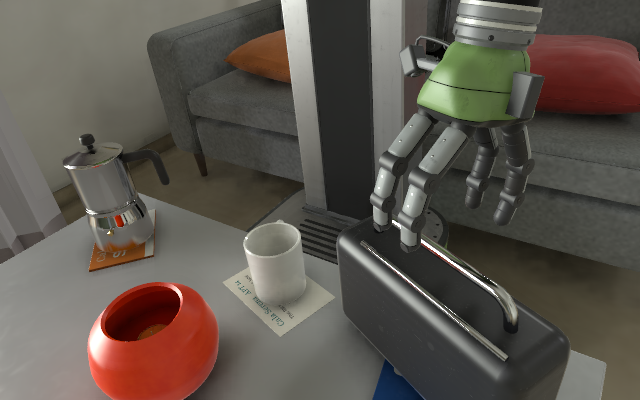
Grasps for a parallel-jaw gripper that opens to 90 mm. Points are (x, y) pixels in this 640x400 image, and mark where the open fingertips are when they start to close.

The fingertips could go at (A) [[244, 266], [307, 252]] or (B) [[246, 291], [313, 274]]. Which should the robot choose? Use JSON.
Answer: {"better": "A", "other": "misses"}

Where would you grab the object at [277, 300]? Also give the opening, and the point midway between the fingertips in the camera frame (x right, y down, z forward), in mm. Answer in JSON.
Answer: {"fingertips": [[243, 262], [306, 249]], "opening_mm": 90, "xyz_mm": [-63, 79, 638]}

